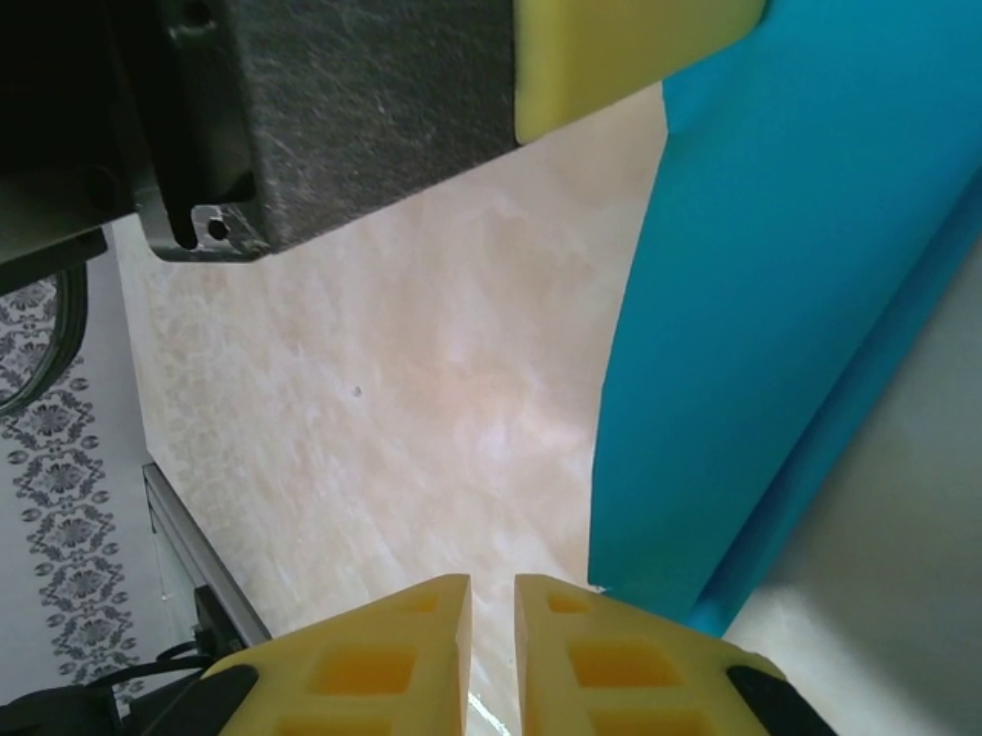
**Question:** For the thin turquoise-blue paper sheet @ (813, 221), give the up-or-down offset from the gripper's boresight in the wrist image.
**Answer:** 5.6 centimeters up relative to the gripper axis.

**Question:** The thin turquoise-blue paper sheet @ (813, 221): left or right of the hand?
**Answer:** Right for the thin turquoise-blue paper sheet @ (813, 221).

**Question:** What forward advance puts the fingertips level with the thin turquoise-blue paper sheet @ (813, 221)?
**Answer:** 1.1 centimeters forward.

